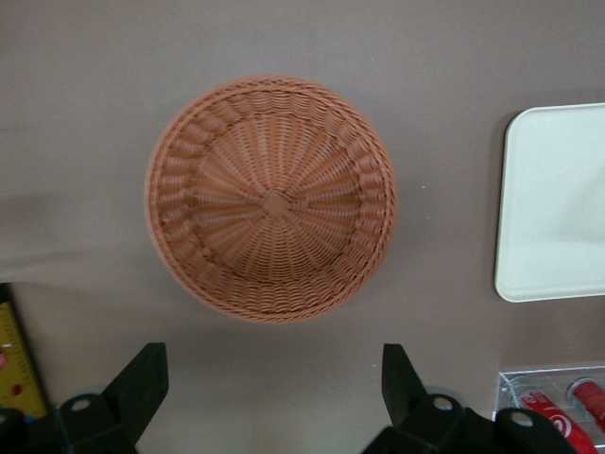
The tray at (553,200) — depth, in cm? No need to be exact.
49 centimetres.

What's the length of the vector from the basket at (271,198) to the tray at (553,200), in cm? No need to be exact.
38 centimetres.

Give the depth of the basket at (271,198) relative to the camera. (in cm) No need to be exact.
47 centimetres.

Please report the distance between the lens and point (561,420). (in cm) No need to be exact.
49 centimetres.

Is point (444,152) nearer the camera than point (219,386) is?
Yes.

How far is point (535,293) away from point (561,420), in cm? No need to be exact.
17 centimetres.

